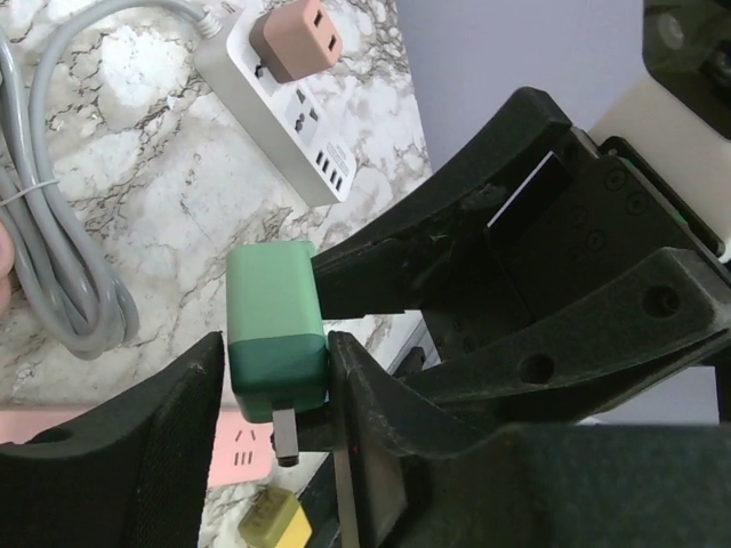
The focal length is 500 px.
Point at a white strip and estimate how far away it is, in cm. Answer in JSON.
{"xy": [302, 127], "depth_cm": 36.3}
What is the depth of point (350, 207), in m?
0.470
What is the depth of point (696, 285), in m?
0.109
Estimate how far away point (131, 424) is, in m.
0.078
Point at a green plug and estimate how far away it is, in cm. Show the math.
Position in the image: (272, 308)
Edge pixels: (270, 243), (285, 461)
Size in pixels = √((285 - 270)² + (461 - 243)²) = 219 px
Real size ≈ 6.3 cm
Distance from the camera = focal length × real size / size in pixels = 500 × 6.3 / 219 = 14.4 cm
